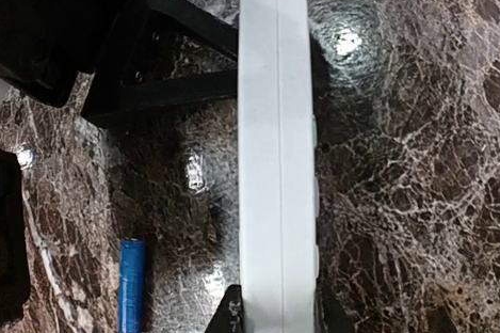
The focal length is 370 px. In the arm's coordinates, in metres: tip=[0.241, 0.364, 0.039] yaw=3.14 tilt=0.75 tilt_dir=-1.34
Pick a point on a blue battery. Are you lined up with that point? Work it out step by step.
Blue battery: pixel (132, 252)
Spot straight below the gripper: (279, 299)
Offset right in the image ~ -0.066 m
Offset up in the image ~ 0.008 m
Image right, in the arm's axes = (cos(yaw), sin(yaw)) = (cos(3.14), sin(3.14)) = (-1.000, 0.002)
Image up, in the arm's axes = (-sin(yaw), cos(yaw)) = (-0.002, -1.000)
Move = offset right * image right + offset up * image up = -0.066 * (-1.000, 0.002) + 0.008 * (-0.002, -1.000) = (0.066, -0.008) m
New position = tip + move = (0.241, 0.364) + (0.066, -0.008) = (0.307, 0.356) m
Length of the move = sqrt(0.066**2 + (-0.008)**2) = 0.066 m
Lined up (within 0.02 m)? 0.066 >= 0.02, so no
